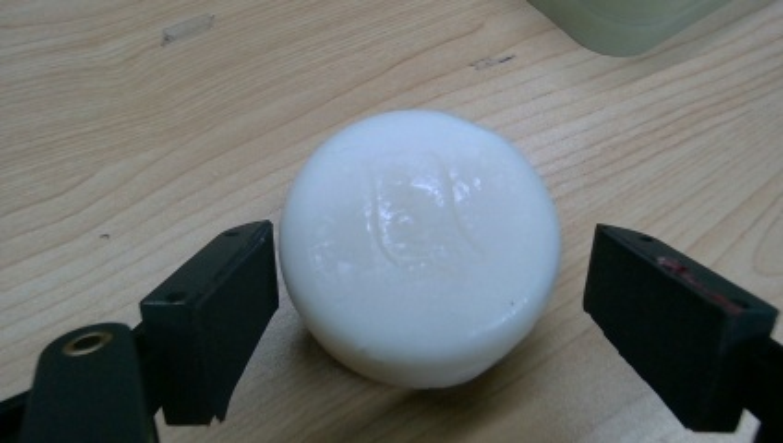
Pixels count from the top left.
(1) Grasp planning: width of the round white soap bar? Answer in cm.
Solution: Approximately 6.2 cm
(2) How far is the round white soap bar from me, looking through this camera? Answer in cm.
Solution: Approximately 8.5 cm
